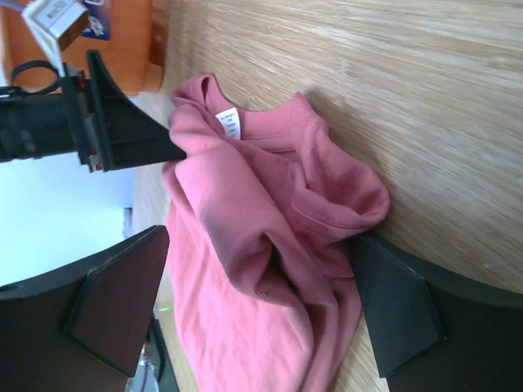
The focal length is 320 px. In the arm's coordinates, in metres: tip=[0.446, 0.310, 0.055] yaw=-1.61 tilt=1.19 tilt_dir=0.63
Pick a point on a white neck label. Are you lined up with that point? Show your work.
White neck label: at (229, 122)
Where the gripper would land if lowered straight down: (256, 234)
Error right in the picture ≈ -0.081 m
Error up in the picture ≈ 0.065 m
Picture right, in the arm's axes = (cos(yaw), sin(yaw)) = (cos(-1.61), sin(-1.61)) = (-0.039, -0.999)
Picture up, in the arm's axes = (-sin(yaw), cos(yaw)) = (0.999, -0.039)
Move = error right × picture right + error up × picture up = -0.081 × (-0.039, -0.999) + 0.065 × (0.999, -0.039) = (0.068, 0.078) m
Goal = tip + move = (0.446, 0.310) + (0.068, 0.078) = (0.514, 0.388) m
Distance to move = √(0.068² + 0.078²) = 0.103 m
Lined up (within 0.02 m)? 0.103 ≥ 0.02, so no
